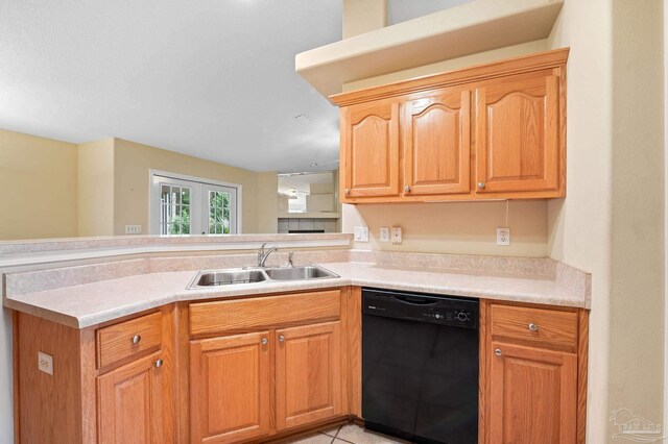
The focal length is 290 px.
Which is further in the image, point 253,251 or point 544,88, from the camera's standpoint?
point 253,251

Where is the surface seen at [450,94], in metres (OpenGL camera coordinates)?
(0.66, 0.73, -1.68)

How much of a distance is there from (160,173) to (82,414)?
4.60 meters

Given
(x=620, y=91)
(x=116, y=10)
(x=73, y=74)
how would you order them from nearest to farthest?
(x=620, y=91) < (x=116, y=10) < (x=73, y=74)

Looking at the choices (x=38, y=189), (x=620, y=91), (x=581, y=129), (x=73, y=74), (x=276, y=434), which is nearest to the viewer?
(x=620, y=91)

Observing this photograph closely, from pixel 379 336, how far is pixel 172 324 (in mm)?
1004

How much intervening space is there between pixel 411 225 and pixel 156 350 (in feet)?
5.46

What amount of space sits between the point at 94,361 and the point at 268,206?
5988 mm

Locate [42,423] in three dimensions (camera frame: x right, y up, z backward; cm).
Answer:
(-116, -80, -117)

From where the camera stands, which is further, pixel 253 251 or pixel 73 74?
pixel 73 74

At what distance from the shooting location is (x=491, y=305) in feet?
4.38

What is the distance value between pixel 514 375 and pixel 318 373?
3.04 feet

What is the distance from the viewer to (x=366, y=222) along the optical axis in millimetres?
2260

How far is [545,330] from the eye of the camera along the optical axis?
1.24 m

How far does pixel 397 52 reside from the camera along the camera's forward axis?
6.11 feet

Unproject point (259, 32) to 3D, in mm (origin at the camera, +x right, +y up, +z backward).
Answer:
(-561, 1424, -2209)

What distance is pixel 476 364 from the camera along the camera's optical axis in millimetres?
1342

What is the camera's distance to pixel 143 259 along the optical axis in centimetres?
178

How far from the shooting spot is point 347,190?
196 centimetres

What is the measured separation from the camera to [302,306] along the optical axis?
1.54m

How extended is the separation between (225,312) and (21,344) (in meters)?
0.82

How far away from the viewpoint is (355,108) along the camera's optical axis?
6.31ft
